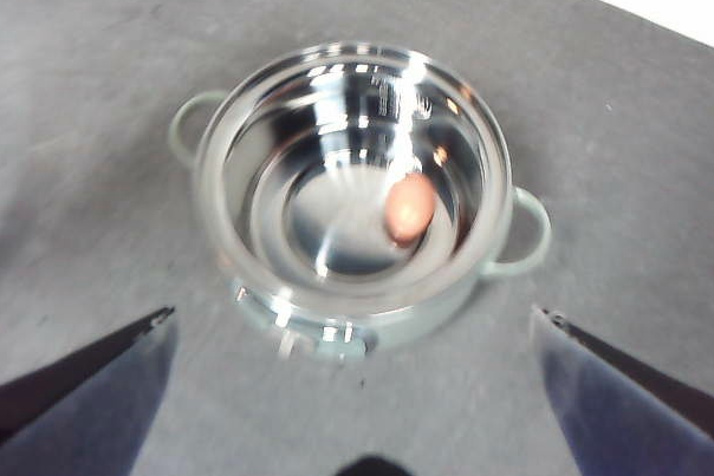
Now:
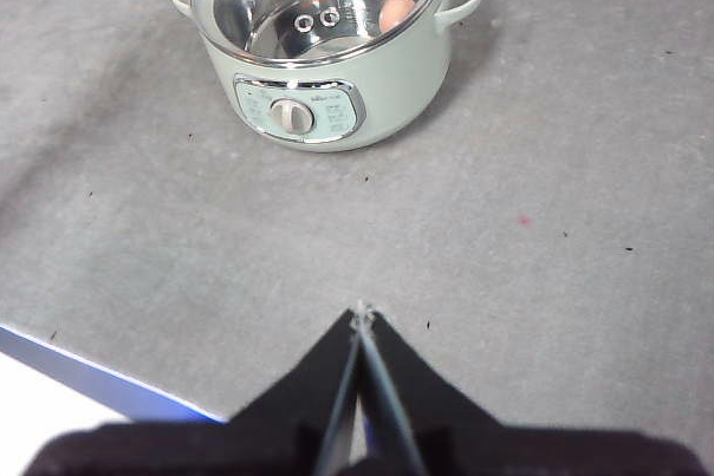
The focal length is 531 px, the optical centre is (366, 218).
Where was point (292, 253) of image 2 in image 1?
[262, 466]
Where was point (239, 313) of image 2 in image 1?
out of view
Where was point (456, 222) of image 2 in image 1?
[452, 472]
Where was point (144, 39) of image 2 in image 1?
[135, 108]
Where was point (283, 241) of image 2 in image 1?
[254, 447]
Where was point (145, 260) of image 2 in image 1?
hidden
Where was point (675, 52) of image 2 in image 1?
out of view
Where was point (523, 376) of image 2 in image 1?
out of view
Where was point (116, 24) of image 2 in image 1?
[104, 74]
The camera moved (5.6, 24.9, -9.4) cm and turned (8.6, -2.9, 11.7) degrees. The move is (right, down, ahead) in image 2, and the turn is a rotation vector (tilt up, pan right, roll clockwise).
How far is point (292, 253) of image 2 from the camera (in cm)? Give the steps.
In image 1: (262, 466)
Lens distortion: small
Corrected for the turn = (262, 466) rotated by (-8.6, 2.9, -11.7) degrees = (347, 584)
Shift in y = 584 − 253 = 331 px
Pixels from centre = 584 − 218 = 366 px
Depth = (focal length × move down − pixels from centre × move ahead) / shift = (531 × 24.9 − 366 × (-9.4)) / 331 = (13221.9 − (-3440.4)) / 331 = 16662.3 / 331 = 50.3 cm
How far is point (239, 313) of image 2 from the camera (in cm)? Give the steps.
In image 1: out of view, so can't triangulate
Estimated depth ≈ 48.3 cm
